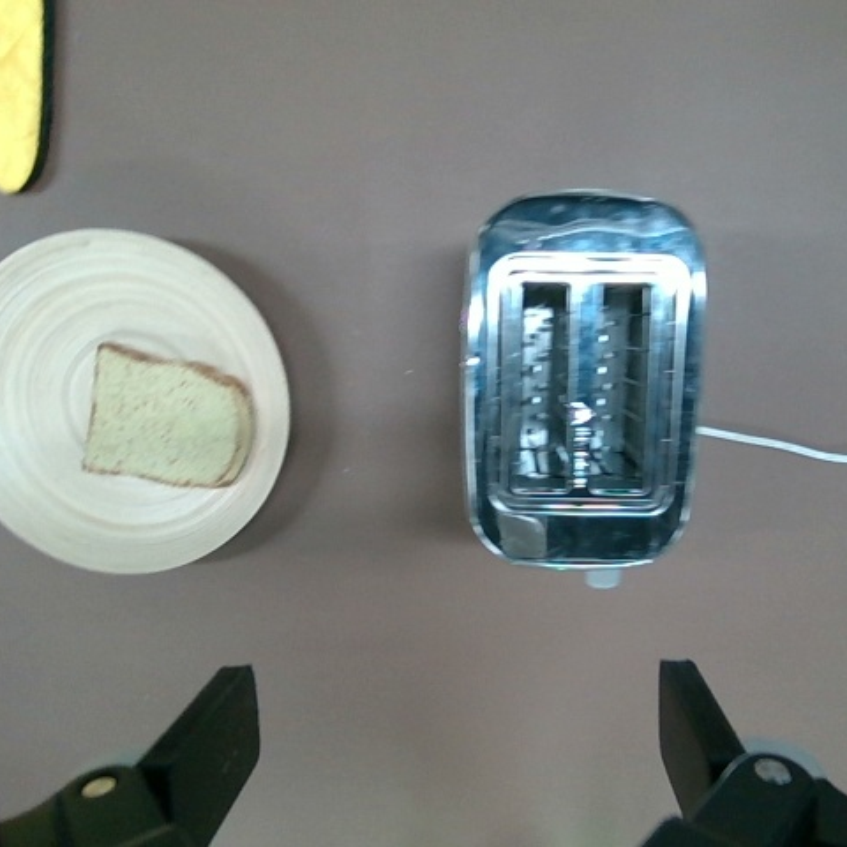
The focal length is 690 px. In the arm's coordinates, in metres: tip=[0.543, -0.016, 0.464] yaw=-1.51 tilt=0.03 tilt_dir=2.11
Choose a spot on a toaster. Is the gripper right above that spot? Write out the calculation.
Toaster: at (586, 401)
Going straight down, the gripper lands at: (495, 459)
Offset right in the image ≈ 0.060 m
Offset up in the image ≈ 0.037 m
Image right, in the arm's axes = (cos(yaw), sin(yaw)) = (cos(-1.51), sin(-1.51)) = (0.061, -0.998)
Image up, in the arm's axes = (-sin(yaw), cos(yaw)) = (0.998, 0.061)
Move = offset right * image right + offset up * image up = 0.060 * (0.061, -0.998) + 0.037 * (0.998, 0.061) = (0.041, -0.058) m
Target = tip + move = (0.543, -0.016) + (0.041, -0.058) = (0.584, -0.074) m
Distance to move = sqrt(0.041^2 + (-0.058)^2) = 0.071 m
Lined up (within 0.02 m)? 0.071 >= 0.02, so no
